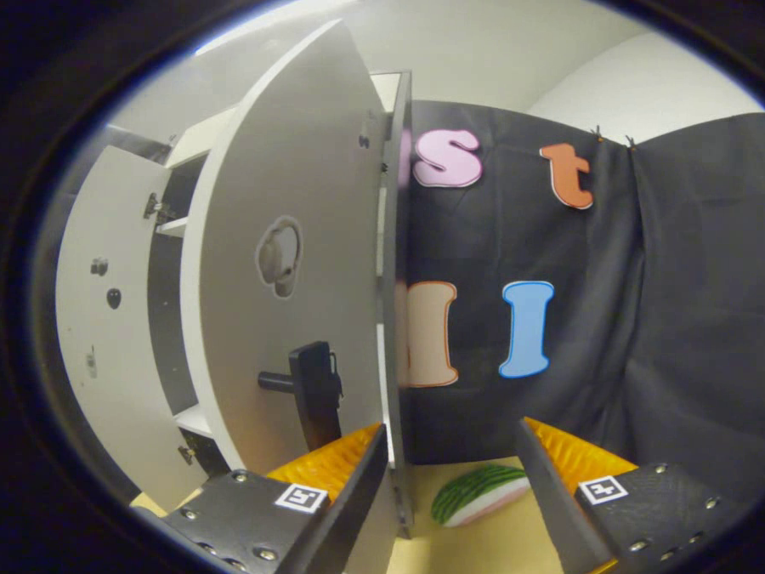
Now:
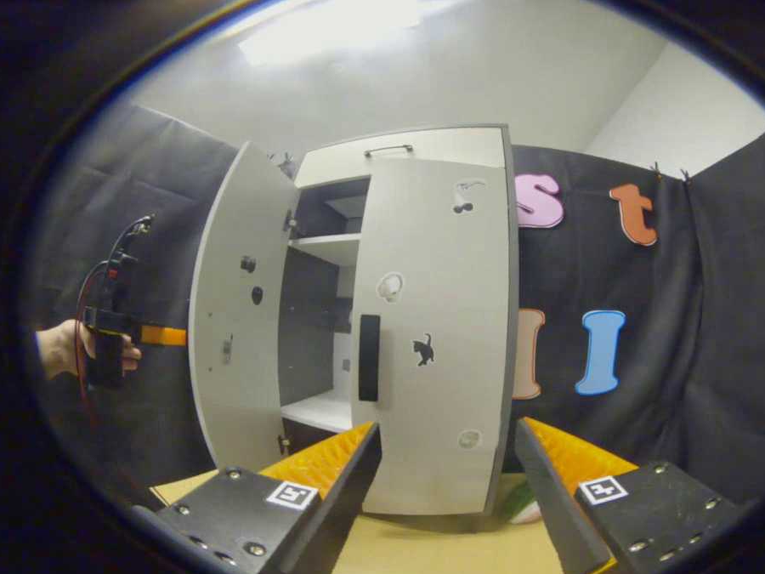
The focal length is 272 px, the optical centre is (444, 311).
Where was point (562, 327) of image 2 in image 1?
[477, 302]
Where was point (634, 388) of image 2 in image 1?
[567, 368]
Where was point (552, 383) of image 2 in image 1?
[468, 366]
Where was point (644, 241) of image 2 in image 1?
[578, 204]
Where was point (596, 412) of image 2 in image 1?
[525, 396]
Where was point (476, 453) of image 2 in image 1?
hidden
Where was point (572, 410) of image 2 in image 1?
[496, 395]
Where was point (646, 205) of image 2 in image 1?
[582, 166]
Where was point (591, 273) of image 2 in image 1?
[512, 239]
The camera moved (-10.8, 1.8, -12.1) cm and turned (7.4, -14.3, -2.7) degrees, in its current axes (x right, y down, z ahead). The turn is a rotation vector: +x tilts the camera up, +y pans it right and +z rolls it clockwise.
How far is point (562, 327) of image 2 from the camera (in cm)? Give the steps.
In image 1: (477, 302)
Lens distortion: too large to triangulate
Depth: about 83.0 cm
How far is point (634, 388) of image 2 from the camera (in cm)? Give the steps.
In image 1: (567, 368)
Lens distortion: too large to triangulate
Depth: about 78.5 cm
